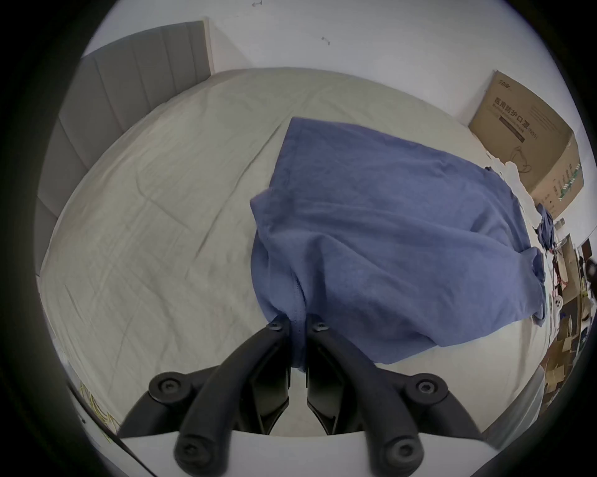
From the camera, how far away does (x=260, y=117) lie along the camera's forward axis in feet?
0.845

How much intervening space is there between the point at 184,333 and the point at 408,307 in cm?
18.6

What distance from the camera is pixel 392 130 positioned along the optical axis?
276 mm

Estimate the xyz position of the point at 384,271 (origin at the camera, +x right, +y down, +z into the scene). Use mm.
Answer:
(73, 28, 138)

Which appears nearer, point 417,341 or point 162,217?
point 417,341

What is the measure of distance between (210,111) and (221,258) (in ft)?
1.114

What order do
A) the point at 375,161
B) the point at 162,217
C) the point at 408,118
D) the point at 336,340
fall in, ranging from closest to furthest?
the point at 336,340 → the point at 162,217 → the point at 375,161 → the point at 408,118

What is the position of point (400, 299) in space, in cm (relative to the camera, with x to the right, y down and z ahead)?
(8.6, 5.1, 12.7)

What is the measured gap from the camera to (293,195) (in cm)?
17.2

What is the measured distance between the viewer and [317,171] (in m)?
0.192

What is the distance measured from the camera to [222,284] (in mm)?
130

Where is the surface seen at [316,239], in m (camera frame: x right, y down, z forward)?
(0.014, 0.001, 0.139)

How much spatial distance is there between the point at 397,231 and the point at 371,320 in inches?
3.49

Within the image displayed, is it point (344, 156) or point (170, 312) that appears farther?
point (344, 156)

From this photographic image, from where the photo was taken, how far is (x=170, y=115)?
0.954 ft

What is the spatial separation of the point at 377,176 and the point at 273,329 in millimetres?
199

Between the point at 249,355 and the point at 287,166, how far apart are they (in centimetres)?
18.9

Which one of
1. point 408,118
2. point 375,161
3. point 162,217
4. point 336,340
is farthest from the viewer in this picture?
point 408,118

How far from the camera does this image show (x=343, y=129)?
23.6 cm

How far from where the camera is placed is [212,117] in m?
0.264

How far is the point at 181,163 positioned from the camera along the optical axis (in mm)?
198

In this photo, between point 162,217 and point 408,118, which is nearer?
point 162,217

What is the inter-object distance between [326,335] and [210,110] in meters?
0.436
